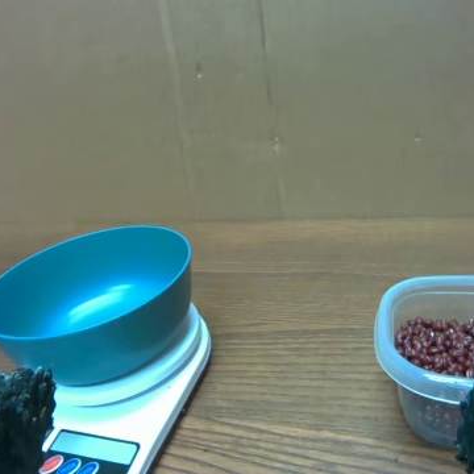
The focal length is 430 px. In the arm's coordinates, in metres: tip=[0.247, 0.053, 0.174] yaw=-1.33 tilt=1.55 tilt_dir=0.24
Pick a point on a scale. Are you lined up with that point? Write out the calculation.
Scale: at (116, 415)
Going straight down, the gripper lands: below the image
Gap right in the image: about -0.129 m
Gap up in the image: about 0.150 m
Image right, in the arm's axes = (cos(yaw), sin(yaw)) = (cos(-1.33), sin(-1.33)) = (0.238, -0.971)
Image up, in the arm's axes = (-sin(yaw), cos(yaw)) = (0.971, 0.238)
Move = gap right * image right + gap up * image up = -0.129 * (0.238, -0.971) + 0.150 * (0.971, 0.238) = (0.115, 0.161) m
New position = tip + move = (0.247, 0.053) + (0.115, 0.161) = (0.362, 0.214) m
Length of the move = sqrt(0.115^2 + 0.161^2) = 0.198 m
Lined up (within 0.02 m)? 0.198 >= 0.02, so no
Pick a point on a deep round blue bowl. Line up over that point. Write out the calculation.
Deep round blue bowl: at (80, 311)
Going straight down, the gripper lands: below the image
Gap right in the image: about -0.193 m
Gap up in the image: about 0.258 m
Image right, in the arm's axes = (cos(yaw), sin(yaw)) = (cos(-1.33), sin(-1.33)) = (0.238, -0.971)
Image up, in the arm's axes = (-sin(yaw), cos(yaw)) = (0.971, 0.238)
Move = gap right * image right + gap up * image up = -0.193 * (0.238, -0.971) + 0.258 * (0.971, 0.238) = (0.205, 0.249) m
New position = tip + move = (0.247, 0.053) + (0.205, 0.249) = (0.452, 0.302) m
Length of the move = sqrt(0.205^2 + 0.249^2) = 0.323 m
Lined up already (within 0.02 m)? 0.323 >= 0.02, so no
